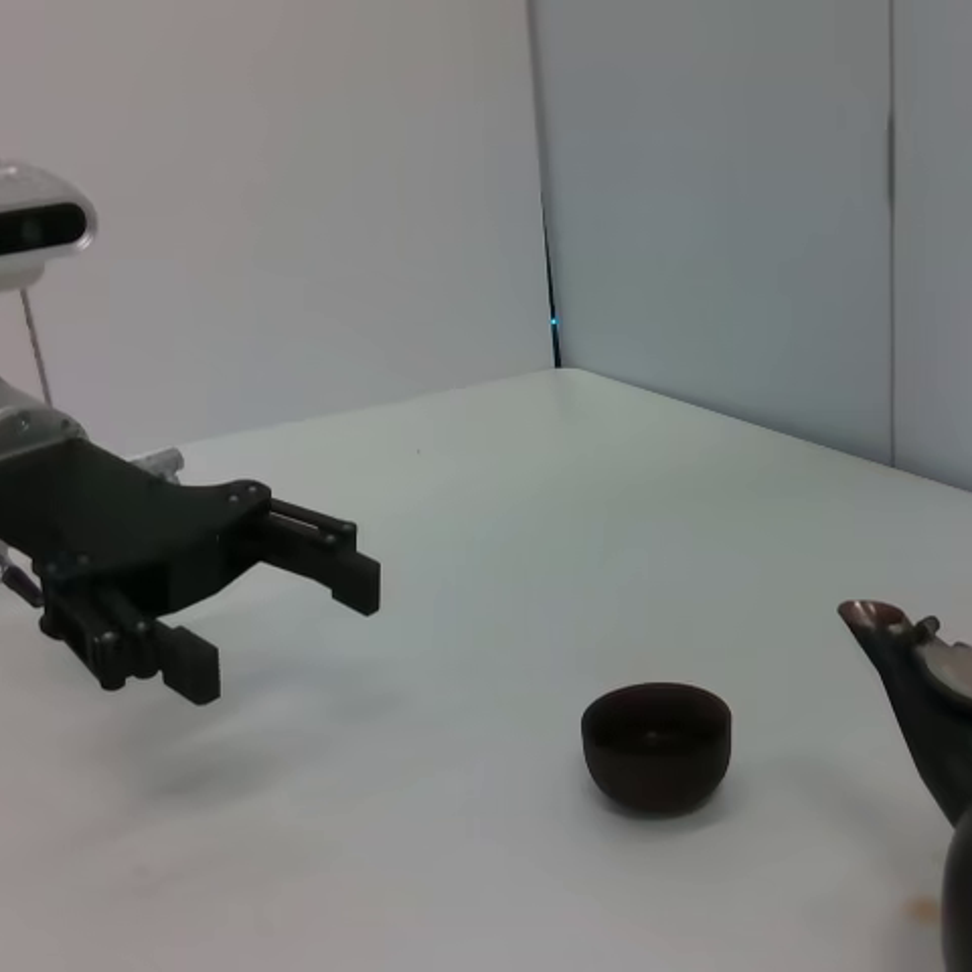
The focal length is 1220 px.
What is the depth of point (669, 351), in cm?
92.7
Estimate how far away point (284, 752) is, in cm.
48.2
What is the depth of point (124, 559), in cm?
43.1
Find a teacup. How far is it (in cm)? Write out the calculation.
Location: (659, 744)
Endpoints: (584, 750), (730, 750)
Size in pixels = 730 − 584 = 146 px
Real size ≈ 4.9 cm
Depth = focal length × real size ÷ size in pixels = 1220 × 4.9 ÷ 146 = 40.9 cm
